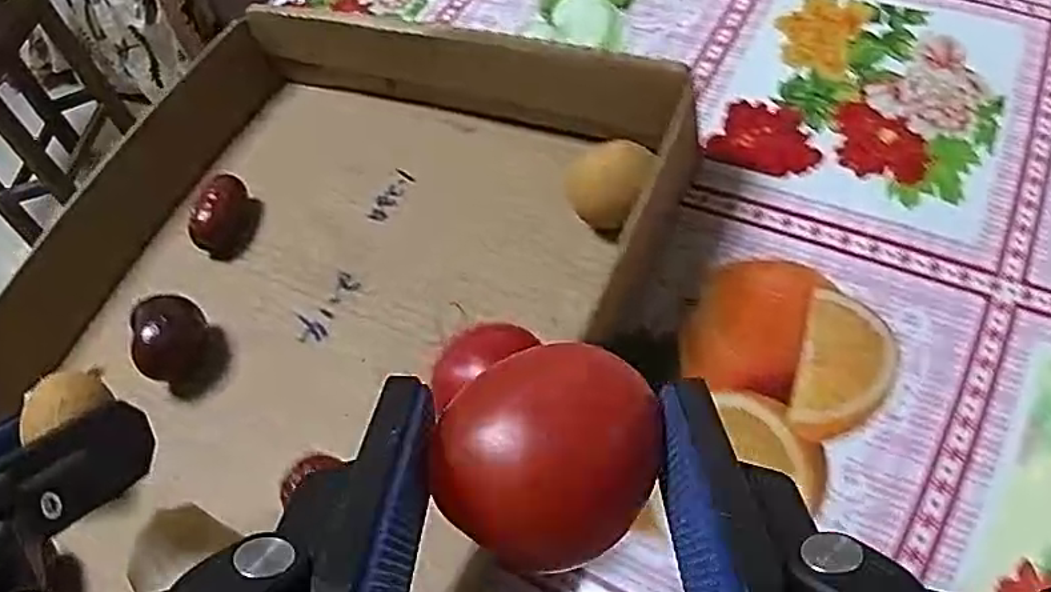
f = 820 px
Operator: To get the red tomato near (544, 460) sliding away from the orange near (847, 358), which side of it do I hit, right or left, camera view?
Robot: right
Operator: Which would be the incorrect pick if the instruction was 'take the one on the right in this view', the red tomato near (544, 460) or the orange near (847, 358)?
Robot: the red tomato
